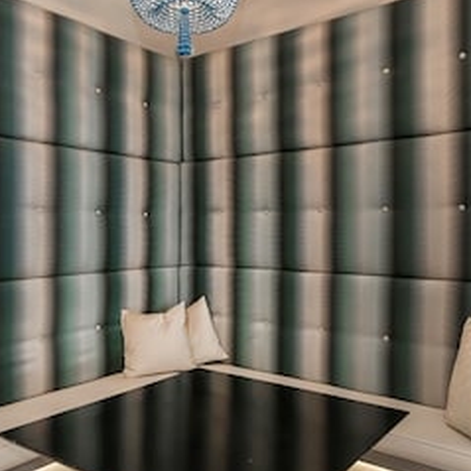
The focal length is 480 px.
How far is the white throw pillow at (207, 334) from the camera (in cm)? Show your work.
Edge pixels: (191, 302), (215, 363)
Physical size ≈ 37.4 cm
Size in the image = √((215 − 191)² + (363 − 302)²) = 66 px
Distance = focal length × physical size / size in the image = 480 × 37.4 / 66 = 272.0 cm
